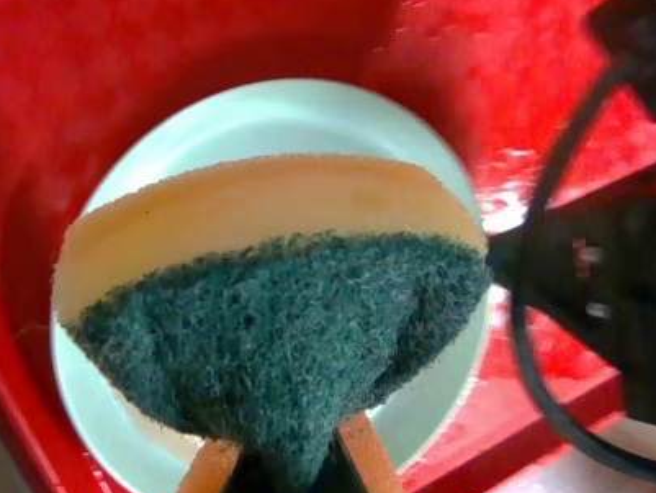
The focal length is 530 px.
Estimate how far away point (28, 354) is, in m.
0.200
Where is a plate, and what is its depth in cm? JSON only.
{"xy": [264, 118], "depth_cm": 21.1}
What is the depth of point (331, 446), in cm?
8.1
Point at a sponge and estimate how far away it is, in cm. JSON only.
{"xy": [272, 290], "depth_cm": 6.5}
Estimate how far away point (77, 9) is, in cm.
18.6
